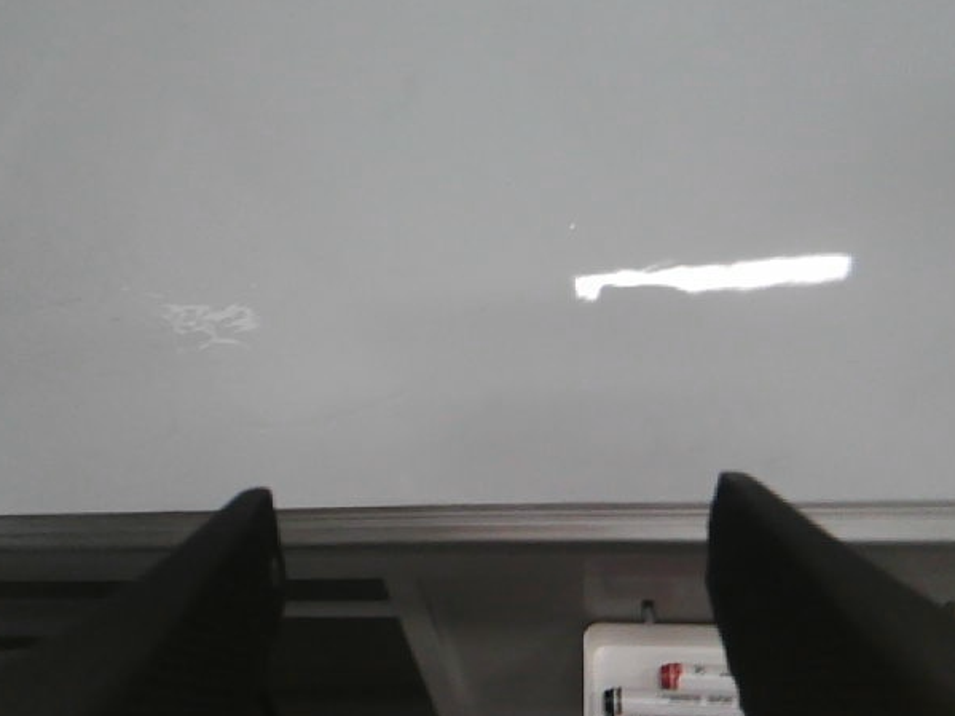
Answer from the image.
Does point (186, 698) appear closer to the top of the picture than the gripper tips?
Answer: no
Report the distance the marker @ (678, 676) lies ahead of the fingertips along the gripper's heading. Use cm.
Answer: 24.4
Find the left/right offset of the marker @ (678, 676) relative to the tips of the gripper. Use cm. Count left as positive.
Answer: -10.5
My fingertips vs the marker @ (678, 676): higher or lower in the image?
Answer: higher
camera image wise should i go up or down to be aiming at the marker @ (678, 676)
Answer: down
